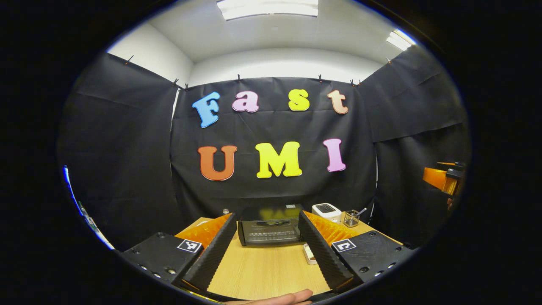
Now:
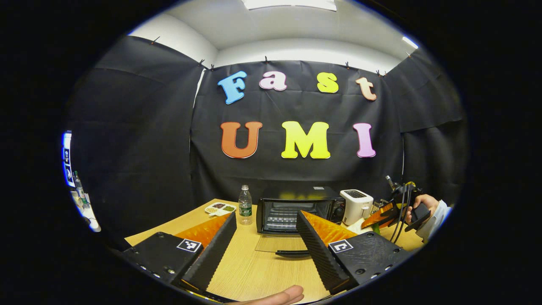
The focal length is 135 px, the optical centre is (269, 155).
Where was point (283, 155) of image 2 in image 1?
[258, 175]
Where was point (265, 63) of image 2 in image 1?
[238, 82]
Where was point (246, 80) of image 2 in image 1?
[219, 101]
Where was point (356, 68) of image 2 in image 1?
[329, 80]
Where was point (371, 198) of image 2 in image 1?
[339, 212]
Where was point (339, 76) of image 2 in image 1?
[311, 91]
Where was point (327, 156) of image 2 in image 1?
[299, 173]
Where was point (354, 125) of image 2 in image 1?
[324, 142]
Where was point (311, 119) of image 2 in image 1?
[283, 139]
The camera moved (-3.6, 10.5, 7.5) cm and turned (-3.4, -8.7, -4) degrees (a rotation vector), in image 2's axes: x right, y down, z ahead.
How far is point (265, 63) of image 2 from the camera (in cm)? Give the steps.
Match in image 1: (238, 82)
Lens distortion: too large to triangulate
Depth by eye ≈ 92.2 cm
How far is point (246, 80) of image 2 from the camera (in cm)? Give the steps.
Match in image 1: (219, 101)
Lens distortion: too large to triangulate
Depth by eye ≈ 92.0 cm
